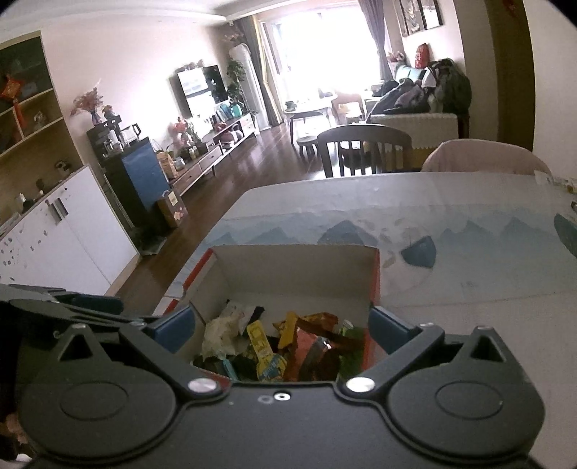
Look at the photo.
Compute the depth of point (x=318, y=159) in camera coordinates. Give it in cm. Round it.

304

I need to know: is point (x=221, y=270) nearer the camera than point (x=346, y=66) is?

Yes.

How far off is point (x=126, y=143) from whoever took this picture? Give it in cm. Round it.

205

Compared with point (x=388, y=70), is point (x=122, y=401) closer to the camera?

Yes.

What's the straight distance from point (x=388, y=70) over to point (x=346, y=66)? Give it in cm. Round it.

75

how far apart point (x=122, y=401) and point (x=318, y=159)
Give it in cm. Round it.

320

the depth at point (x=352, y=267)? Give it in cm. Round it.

38

